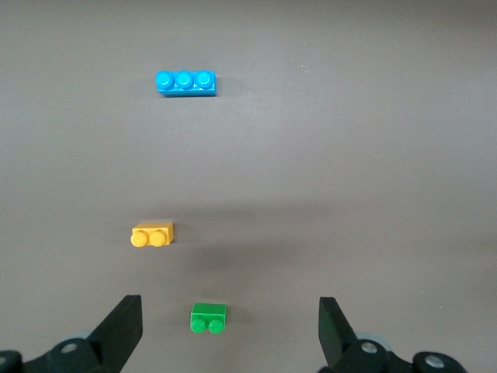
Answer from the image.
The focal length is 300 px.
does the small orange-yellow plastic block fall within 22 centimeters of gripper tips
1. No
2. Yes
1
